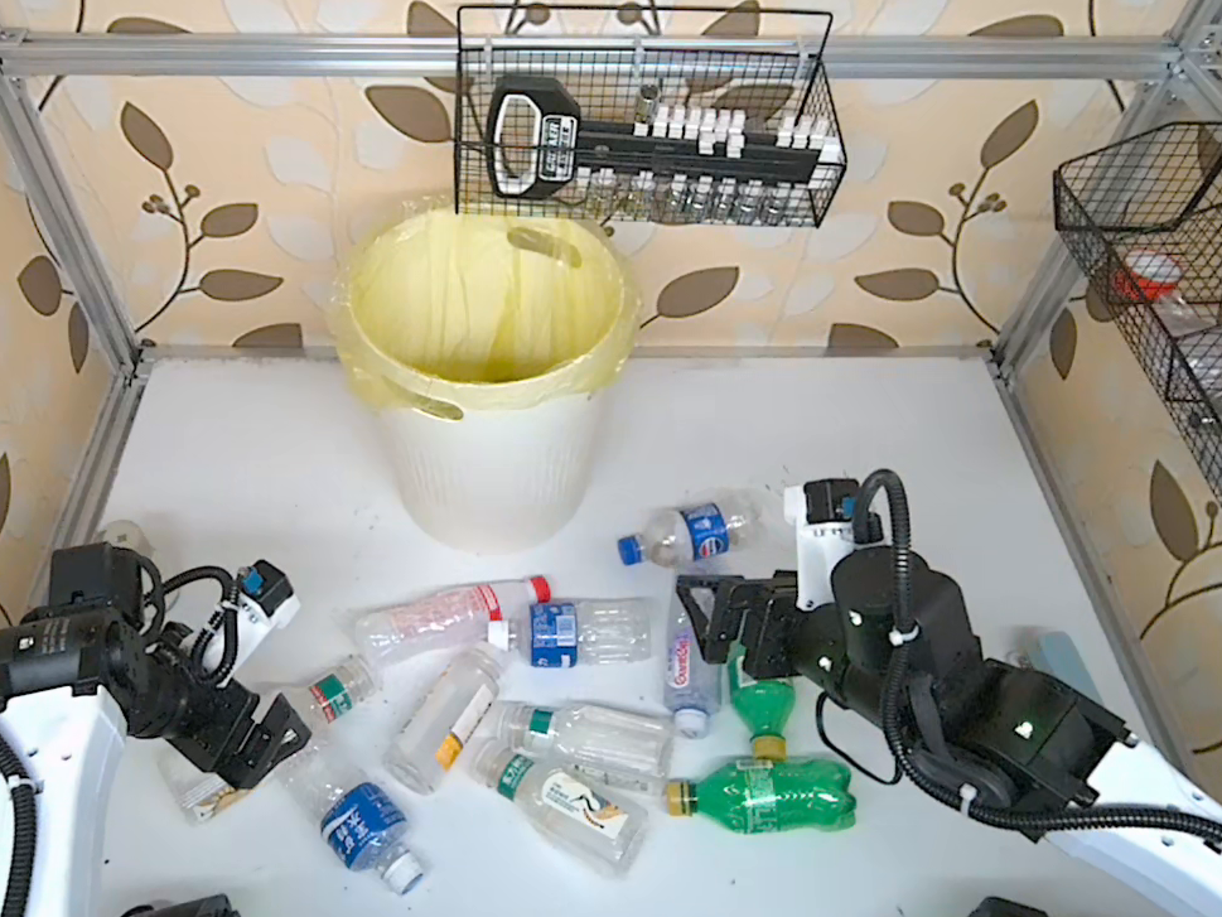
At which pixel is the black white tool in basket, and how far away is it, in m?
(542, 145), 0.854 m
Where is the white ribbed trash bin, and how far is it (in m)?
(513, 476), 0.924 m
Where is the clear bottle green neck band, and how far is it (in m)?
(619, 749), 0.877 m
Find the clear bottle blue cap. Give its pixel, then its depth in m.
(713, 529), 0.992 m
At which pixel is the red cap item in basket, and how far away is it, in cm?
(1150, 274), 81.7 cm
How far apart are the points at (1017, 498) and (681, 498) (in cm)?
39.6
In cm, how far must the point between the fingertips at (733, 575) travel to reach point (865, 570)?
19.2
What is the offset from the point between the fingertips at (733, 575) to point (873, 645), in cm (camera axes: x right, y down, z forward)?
3.1, 1.1, -21.0
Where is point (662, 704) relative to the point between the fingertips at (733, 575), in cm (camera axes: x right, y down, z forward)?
-3.2, 14.7, 15.5
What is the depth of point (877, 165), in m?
1.04
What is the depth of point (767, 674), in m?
0.66
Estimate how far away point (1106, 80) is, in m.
0.97
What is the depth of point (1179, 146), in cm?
93.4
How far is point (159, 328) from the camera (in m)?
1.24
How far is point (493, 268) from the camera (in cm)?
100.4
